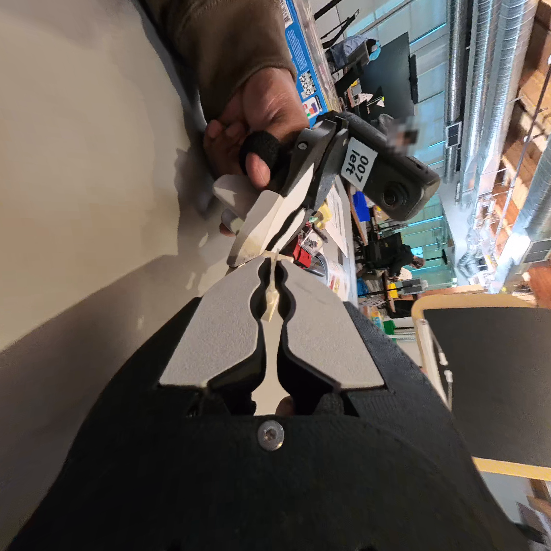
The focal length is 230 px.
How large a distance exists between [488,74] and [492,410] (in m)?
5.953

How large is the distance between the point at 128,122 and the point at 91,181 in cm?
5.9

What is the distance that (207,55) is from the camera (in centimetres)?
19.2

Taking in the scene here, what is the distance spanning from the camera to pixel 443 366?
496 millimetres

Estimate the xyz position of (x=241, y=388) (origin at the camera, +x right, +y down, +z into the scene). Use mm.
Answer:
(-11, 35, 71)

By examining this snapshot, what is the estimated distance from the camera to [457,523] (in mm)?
39

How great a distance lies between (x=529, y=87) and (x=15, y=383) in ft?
20.522

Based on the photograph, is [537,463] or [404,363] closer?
[404,363]

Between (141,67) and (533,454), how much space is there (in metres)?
0.756

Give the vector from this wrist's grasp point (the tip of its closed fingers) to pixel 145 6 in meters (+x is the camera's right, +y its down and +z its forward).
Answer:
(-0.109, -0.218, 0.050)

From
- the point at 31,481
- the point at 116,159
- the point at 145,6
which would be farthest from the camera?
the point at 145,6

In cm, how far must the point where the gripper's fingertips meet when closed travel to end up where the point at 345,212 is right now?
74.8

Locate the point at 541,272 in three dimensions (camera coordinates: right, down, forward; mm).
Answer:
(5038, -57, 4376)

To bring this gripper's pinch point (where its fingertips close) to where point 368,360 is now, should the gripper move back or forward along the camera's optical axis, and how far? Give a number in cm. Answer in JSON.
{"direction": "back", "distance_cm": 7.4}

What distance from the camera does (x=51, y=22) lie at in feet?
0.433

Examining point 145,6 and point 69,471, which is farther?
point 145,6

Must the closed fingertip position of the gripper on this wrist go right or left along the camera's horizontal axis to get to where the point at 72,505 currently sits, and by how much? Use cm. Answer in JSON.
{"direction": "left", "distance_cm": 3.5}

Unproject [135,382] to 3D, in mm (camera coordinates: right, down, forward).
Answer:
(-39, 30, 64)

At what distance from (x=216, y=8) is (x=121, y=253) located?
8.00 inches

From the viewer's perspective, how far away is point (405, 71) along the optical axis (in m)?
4.610

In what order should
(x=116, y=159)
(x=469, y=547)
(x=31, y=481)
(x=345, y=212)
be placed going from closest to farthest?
(x=469, y=547) → (x=31, y=481) → (x=116, y=159) → (x=345, y=212)

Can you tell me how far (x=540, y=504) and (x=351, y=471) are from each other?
5.594 meters

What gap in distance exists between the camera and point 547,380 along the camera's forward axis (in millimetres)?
448

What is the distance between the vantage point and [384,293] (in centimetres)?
418.0

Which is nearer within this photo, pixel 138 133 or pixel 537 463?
pixel 138 133

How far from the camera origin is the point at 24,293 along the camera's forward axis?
4.02 inches

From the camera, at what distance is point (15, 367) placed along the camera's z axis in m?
0.096
